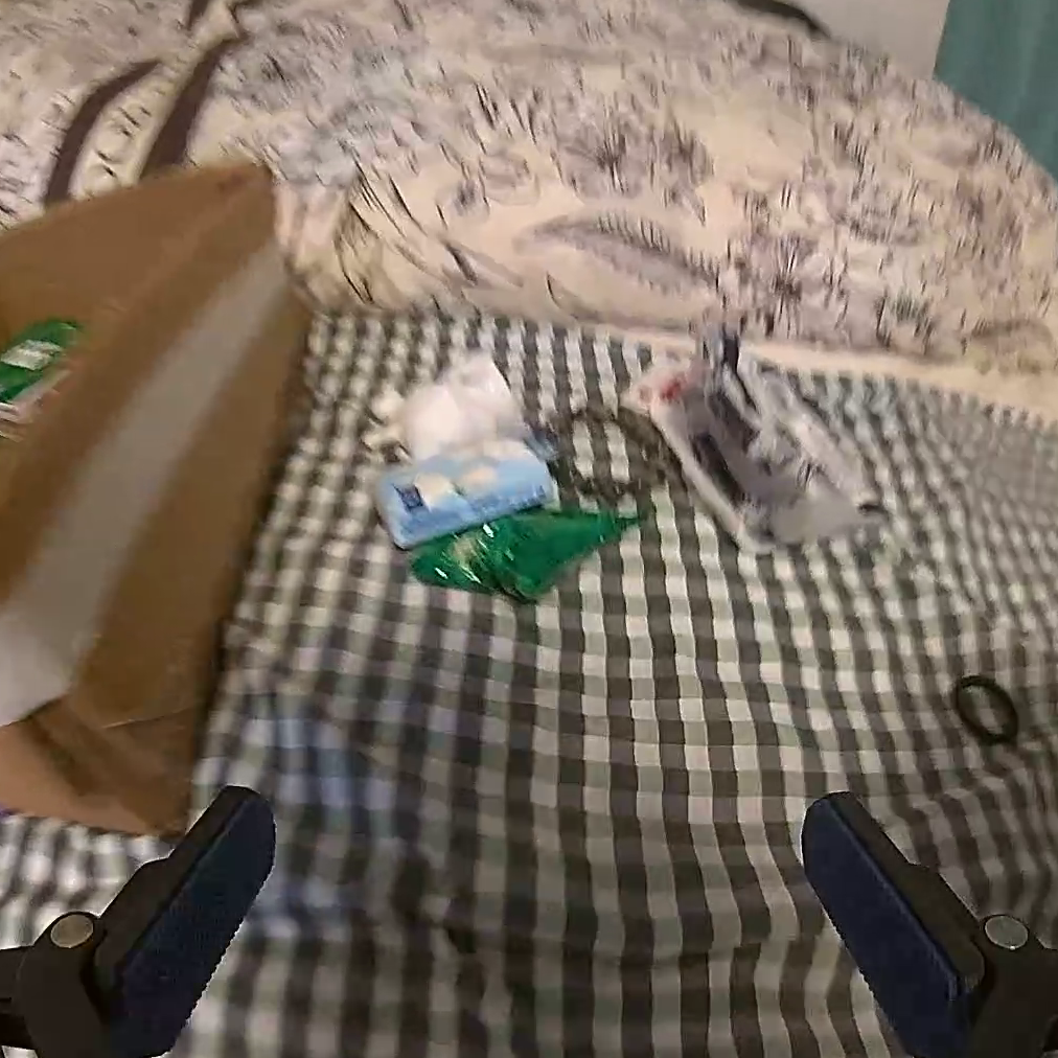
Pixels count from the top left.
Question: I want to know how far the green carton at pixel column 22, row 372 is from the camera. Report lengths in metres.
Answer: Somewhere near 0.23 metres.

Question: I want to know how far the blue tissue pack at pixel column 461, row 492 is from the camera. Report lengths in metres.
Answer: Somewhere near 0.26 metres.

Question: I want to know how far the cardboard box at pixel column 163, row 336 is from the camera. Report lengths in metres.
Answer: Somewhere near 0.16 metres.

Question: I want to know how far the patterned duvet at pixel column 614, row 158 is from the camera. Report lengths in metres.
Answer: Somewhere near 0.35 metres.

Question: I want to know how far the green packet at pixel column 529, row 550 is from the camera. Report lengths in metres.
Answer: Somewhere near 0.25 metres.

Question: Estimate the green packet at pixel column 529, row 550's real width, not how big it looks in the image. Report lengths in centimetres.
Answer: Close to 3 centimetres.

